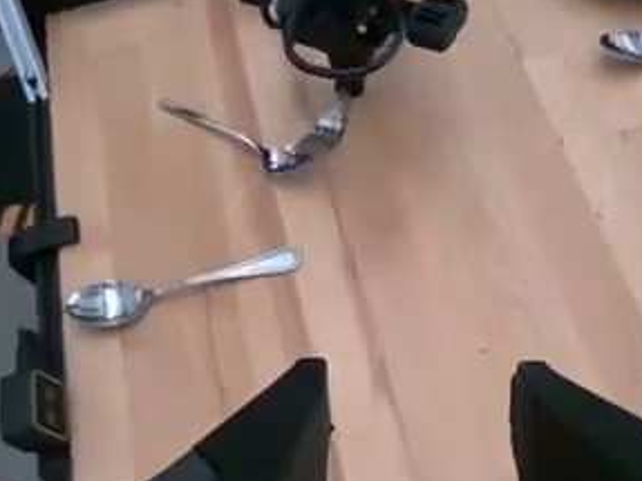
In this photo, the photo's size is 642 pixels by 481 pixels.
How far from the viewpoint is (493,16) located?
2.170 feet

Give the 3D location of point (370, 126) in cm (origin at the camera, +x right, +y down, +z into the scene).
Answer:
(4.3, -9.8, 62.0)

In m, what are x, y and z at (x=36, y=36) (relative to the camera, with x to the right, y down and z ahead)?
(-0.280, -0.201, 0.729)

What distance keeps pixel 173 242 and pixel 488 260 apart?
0.252m

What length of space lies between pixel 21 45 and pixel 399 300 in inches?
16.73

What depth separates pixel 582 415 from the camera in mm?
82

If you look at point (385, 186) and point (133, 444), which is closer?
point (133, 444)

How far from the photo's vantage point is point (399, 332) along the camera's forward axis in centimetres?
52.6

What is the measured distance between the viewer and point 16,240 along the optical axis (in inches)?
24.12

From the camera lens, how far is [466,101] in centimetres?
61.9

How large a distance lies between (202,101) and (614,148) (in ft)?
1.175

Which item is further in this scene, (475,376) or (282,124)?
(282,124)

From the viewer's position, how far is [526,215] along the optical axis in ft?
1.826

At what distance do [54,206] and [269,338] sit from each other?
9.16 inches

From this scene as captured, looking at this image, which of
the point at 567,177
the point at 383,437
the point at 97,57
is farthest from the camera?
the point at 97,57

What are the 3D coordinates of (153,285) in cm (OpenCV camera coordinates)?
(-13.2, 3.5, 57.5)

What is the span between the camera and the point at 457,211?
0.568m

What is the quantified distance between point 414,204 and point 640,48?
0.239 m

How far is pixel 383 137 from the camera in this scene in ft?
2.011

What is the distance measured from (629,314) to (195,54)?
44.8cm

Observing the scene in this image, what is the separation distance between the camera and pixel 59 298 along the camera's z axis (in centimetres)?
58.2

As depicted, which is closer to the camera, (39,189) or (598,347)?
(598,347)

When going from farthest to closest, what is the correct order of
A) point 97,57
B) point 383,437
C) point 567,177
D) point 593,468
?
1. point 97,57
2. point 567,177
3. point 383,437
4. point 593,468
